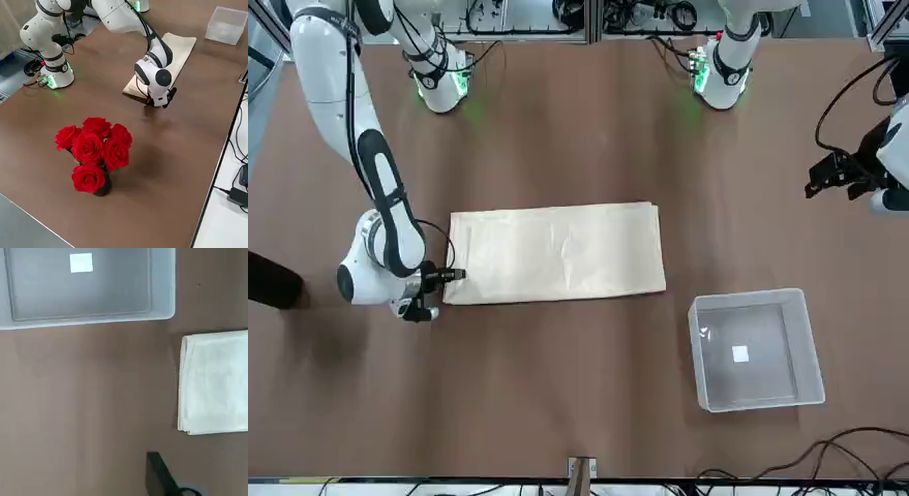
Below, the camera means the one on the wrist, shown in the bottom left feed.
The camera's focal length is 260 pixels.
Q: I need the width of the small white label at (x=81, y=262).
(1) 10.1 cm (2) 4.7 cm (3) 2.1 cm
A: (2) 4.7 cm
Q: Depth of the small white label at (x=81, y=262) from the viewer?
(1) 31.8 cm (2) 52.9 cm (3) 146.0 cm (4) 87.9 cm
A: (2) 52.9 cm
